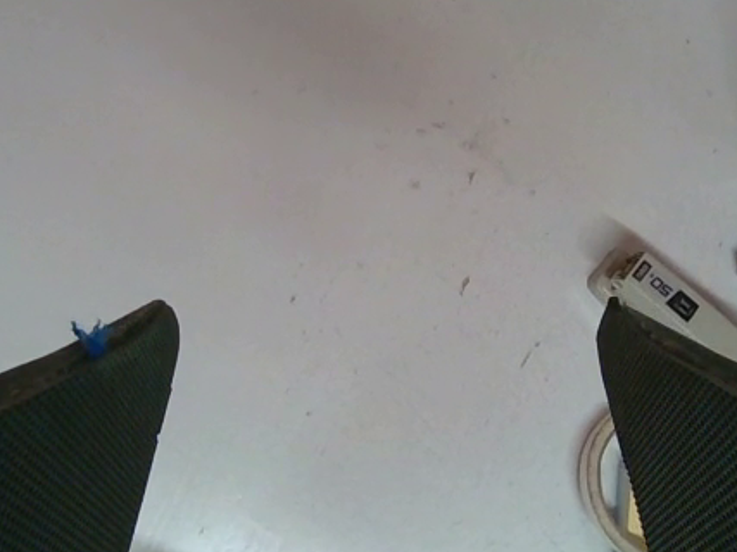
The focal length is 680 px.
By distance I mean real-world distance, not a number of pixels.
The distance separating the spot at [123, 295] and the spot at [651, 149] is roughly 32.4 centimeters.
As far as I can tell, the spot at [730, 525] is 9.3 centimeters from the camera.
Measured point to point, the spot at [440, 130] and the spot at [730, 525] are 31.7 centimeters apart.
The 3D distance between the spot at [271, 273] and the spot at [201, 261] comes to 3.7 centimeters.
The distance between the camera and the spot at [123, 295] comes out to 34.4 centimeters.
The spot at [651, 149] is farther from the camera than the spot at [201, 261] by 6.5 centimeters.
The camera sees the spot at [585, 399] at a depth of 39.9 centimeters.
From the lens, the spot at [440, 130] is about 38.7 centimeters away.
